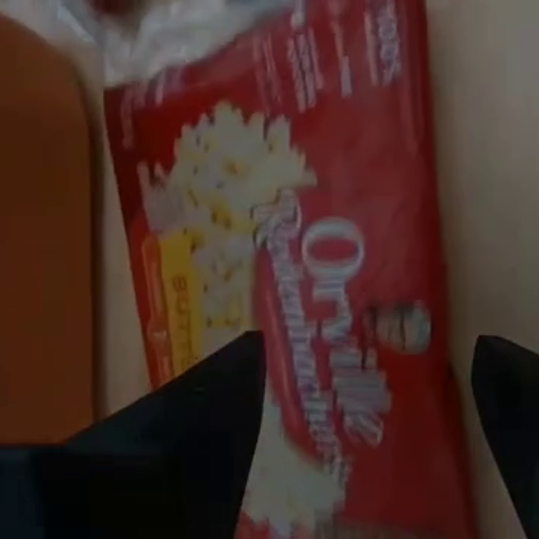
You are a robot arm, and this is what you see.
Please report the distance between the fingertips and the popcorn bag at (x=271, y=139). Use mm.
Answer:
The separation between the fingertips and the popcorn bag at (x=271, y=139) measures 65 mm.
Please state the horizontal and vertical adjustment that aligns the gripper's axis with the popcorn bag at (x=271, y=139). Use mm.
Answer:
In the tool frame, pointing the fingers straight at the popcorn bag at (x=271, y=139) calls for a shift of 27 mm left and 45 mm up.
